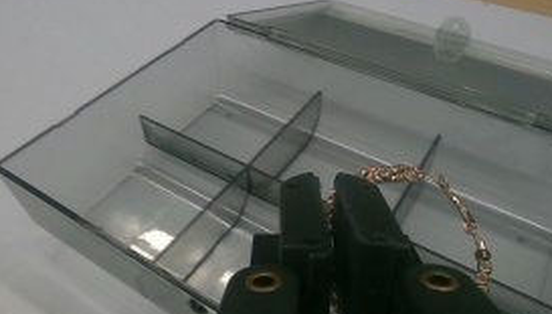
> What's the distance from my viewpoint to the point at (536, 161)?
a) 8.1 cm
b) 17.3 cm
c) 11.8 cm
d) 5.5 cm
b
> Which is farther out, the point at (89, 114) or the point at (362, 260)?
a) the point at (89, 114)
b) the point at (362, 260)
a
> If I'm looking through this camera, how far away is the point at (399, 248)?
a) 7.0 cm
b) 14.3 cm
a
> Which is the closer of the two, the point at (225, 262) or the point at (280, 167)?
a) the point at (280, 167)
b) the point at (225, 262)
b
